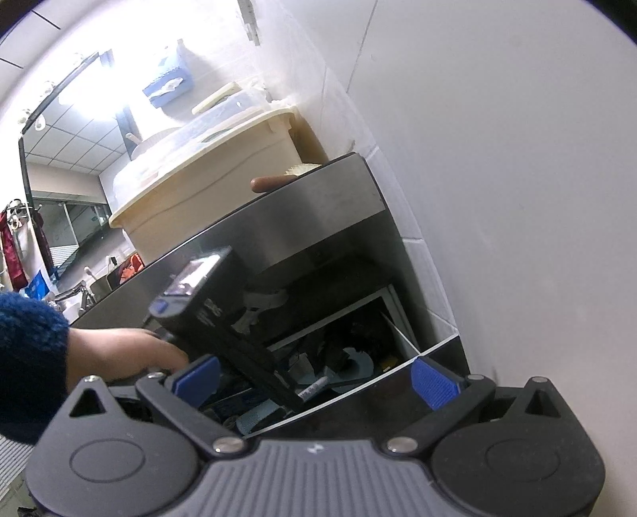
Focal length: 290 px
<question>What distance separates pixel [256, 402] from the camera?</question>
<answer>48.4 centimetres</answer>
<question>For pixel [418, 287] and pixel [509, 182], how much farther from the camera is the first?</question>
<answer>24.8 centimetres</answer>
<question>Depth of pixel [296, 59] from the viewer?</question>
<answer>30.3 centimetres</answer>
<question>Depth of pixel [265, 206] from the viewer?</question>
<answer>30.7 centimetres</answer>
